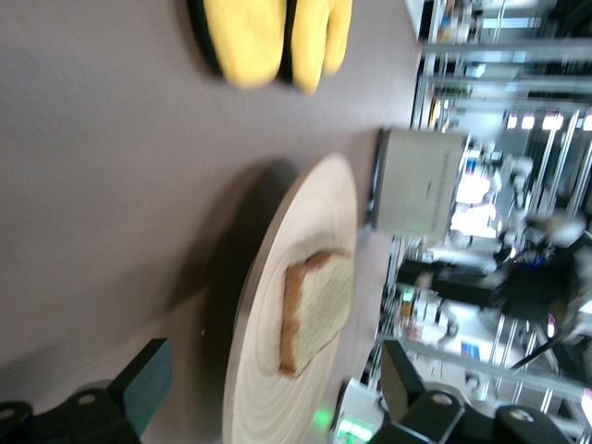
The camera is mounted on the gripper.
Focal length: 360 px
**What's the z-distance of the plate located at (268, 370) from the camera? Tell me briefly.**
Seen from the camera, the plate located at (268, 370) lies at a depth of 33.7 cm.

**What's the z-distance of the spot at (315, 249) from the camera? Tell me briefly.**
Seen from the camera, the spot at (315, 249) lies at a depth of 40.1 cm.

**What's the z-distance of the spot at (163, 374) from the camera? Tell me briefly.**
Seen from the camera, the spot at (163, 374) lies at a depth of 14.3 cm.

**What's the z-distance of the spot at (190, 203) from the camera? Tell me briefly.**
Seen from the camera, the spot at (190, 203) lies at a depth of 20.9 cm.

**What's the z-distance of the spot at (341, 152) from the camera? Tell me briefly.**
Seen from the camera, the spot at (341, 152) lies at a depth of 51.2 cm.

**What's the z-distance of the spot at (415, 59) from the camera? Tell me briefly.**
Seen from the camera, the spot at (415, 59) lies at a depth of 121.4 cm.

